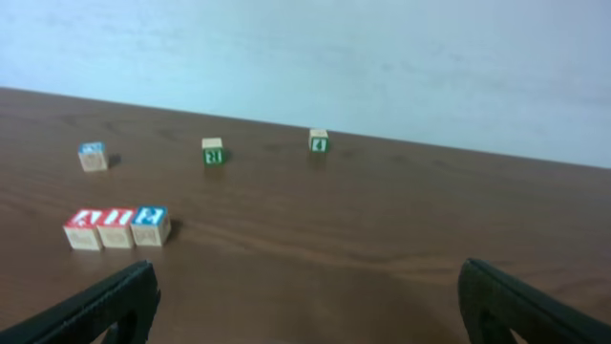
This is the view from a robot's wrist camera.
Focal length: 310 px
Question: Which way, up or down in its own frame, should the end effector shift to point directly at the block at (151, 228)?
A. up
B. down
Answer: B

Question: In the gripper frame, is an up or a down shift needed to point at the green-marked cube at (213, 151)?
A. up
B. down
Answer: B

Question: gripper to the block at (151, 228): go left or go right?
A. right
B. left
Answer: B

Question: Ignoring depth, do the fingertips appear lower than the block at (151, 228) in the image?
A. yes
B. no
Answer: A

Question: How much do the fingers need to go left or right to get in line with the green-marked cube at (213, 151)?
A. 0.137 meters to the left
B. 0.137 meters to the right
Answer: A

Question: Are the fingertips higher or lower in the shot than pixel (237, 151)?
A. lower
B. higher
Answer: A

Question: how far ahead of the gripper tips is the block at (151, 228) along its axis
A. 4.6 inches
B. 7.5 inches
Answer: B

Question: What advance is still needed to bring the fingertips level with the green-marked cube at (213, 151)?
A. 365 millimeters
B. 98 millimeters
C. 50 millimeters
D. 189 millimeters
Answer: A

